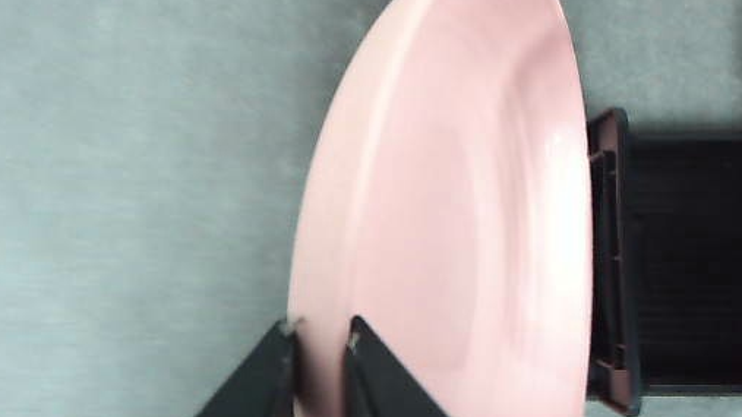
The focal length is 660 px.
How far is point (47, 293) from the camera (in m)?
0.317
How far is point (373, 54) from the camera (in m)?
0.121
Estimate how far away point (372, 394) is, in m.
0.093
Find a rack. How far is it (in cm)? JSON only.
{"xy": [698, 259], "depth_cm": 29.2}
